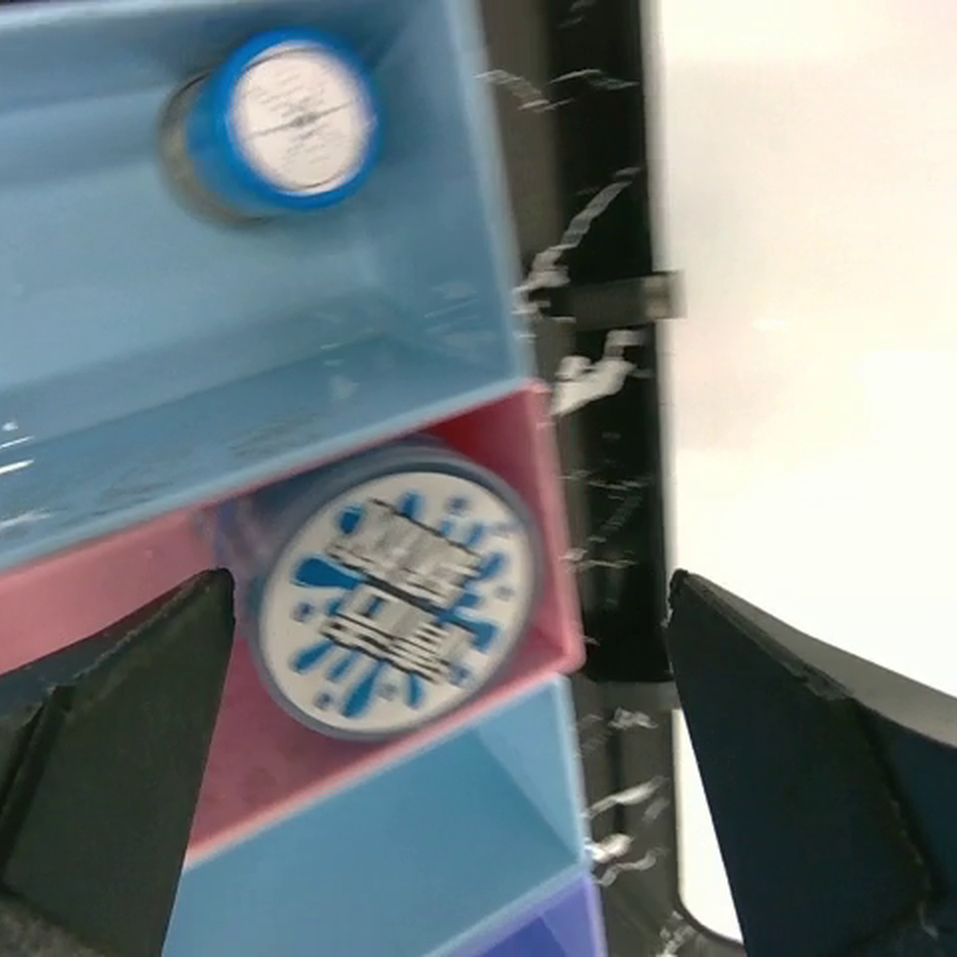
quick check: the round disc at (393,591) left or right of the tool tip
Left
